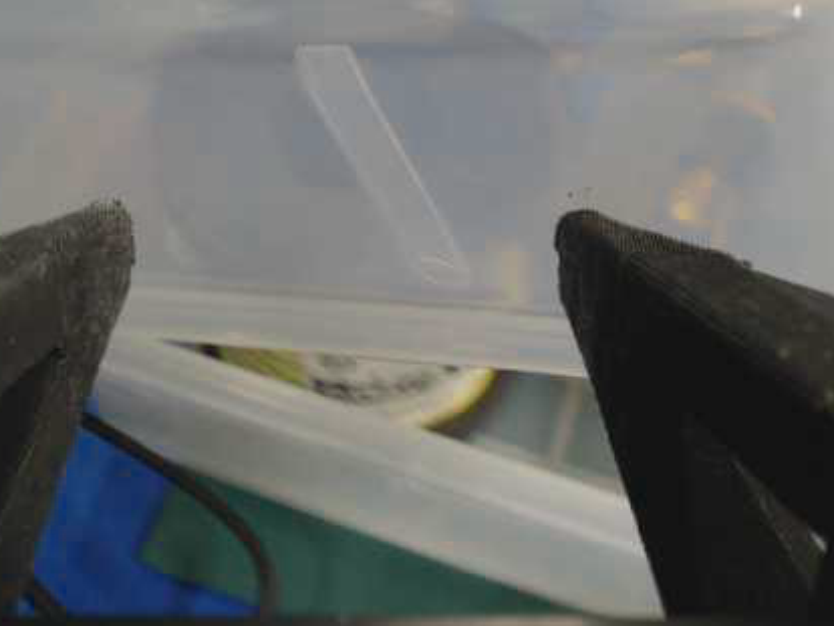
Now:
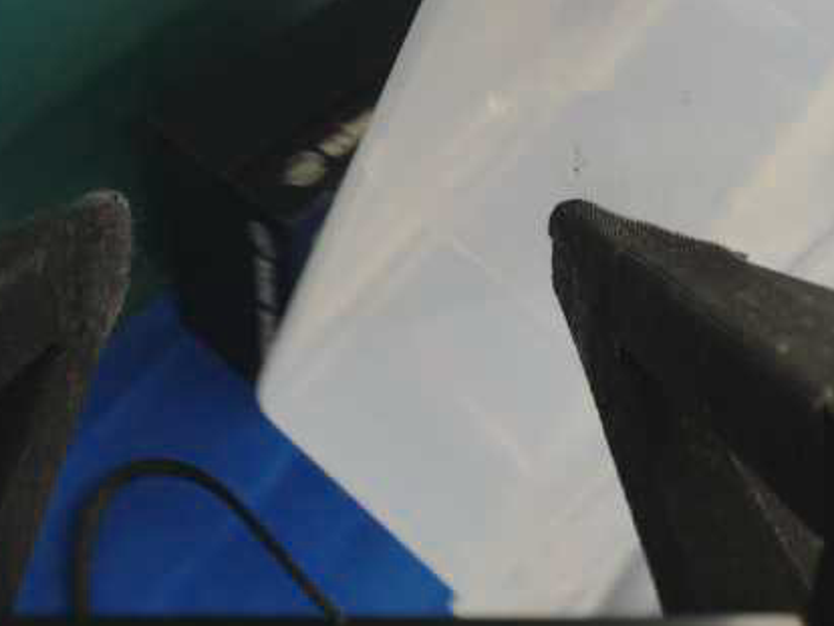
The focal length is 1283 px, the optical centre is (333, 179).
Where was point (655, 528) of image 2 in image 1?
on the gripper
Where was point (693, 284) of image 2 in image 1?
on the gripper
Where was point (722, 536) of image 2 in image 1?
on the gripper
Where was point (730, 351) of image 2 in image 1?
on the gripper
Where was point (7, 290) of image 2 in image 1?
on the gripper
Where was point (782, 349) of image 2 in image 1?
on the gripper
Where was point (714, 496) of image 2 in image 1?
on the gripper
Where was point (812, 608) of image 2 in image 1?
on the gripper
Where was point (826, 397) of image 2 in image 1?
on the gripper
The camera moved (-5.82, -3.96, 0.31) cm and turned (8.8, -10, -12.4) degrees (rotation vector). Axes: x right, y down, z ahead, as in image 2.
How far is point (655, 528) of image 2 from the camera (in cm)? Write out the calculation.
Match in image 1: it moves with the camera, so can't triangulate
Depth by eye ≈ 13.1 cm
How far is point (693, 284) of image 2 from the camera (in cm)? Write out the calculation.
Match in image 1: it moves with the camera, so can't triangulate
Depth by eye ≈ 12.2 cm
